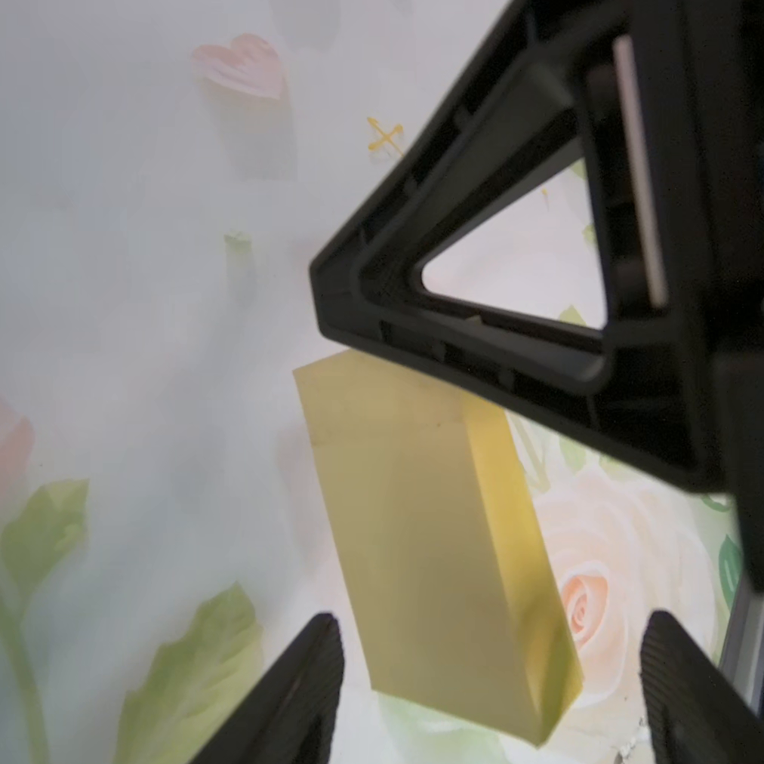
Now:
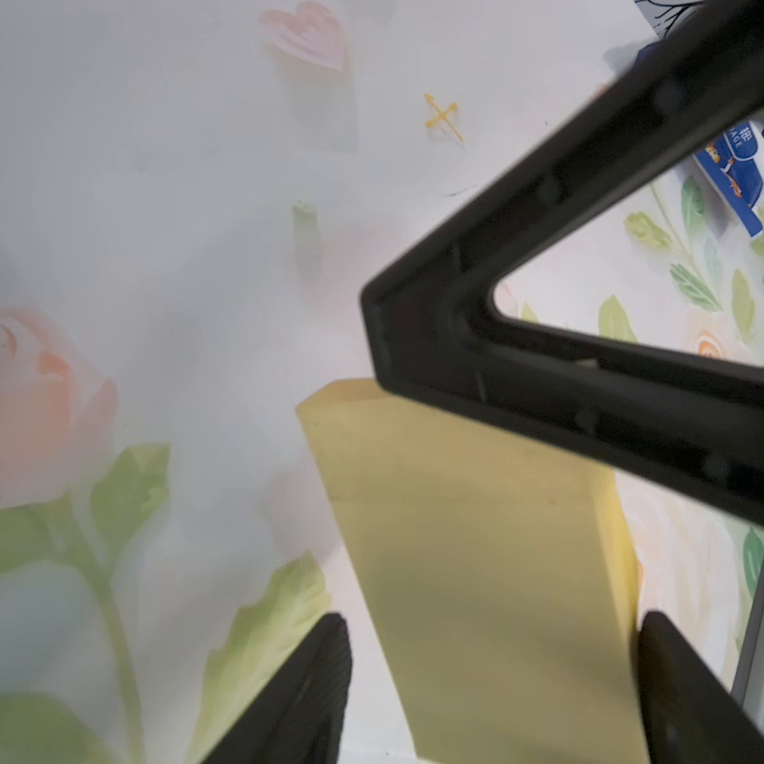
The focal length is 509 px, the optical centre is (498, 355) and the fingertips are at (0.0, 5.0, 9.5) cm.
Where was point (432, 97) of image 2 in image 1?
[376, 120]
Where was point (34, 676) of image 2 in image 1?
out of view
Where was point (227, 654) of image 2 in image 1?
[146, 694]
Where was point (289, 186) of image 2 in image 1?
[221, 215]
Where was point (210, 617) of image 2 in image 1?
[128, 656]
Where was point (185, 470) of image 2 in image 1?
[104, 507]
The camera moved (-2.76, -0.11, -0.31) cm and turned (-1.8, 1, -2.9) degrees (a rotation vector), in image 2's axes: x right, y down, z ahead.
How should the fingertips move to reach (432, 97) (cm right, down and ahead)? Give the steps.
In image 1: (376, 120)
Lens distortion: small
With the camera's turn undone = (376, 120) rotated by (1.8, -1, 2.9) degrees = (377, 93)
Parallax in x = 377 - 432 = -55 px
Pixels from centre = 377 - 498 = -121 px
Depth = (focal length * move right - pixels from centre * move ahead) / parallax = (509 * (-2.76) - (-121) * (-0.31)) / (-55) = (-1404.84 - 37.51) / (-55) = -1442.35 / (-55) = 26.2 cm
Right of the camera ~ -3.4 cm
Down from the camera ~ -12.4 cm
From the fingertips = (right, down, depth) - fingertips = (-3.4, -12.4, 26.2) - (0.0, 5.0, 9.5) = (-3.4, -17.4, 16.7) cm
Between the fingers? no
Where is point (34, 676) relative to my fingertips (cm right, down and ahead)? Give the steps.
In image 1: out of view, so can't triangulate
Depth ~ 12.5 cm
Right of the camera ~ -11.4 cm
Down from the camera ~ 7.4 cm
From the fingertips = (right, down, depth) - fingertips = (-11.4, 7.4, 12.5) - (0.0, 5.0, 9.5) = (-11.4, 2.4, 3.0) cm
Between the fingers? no
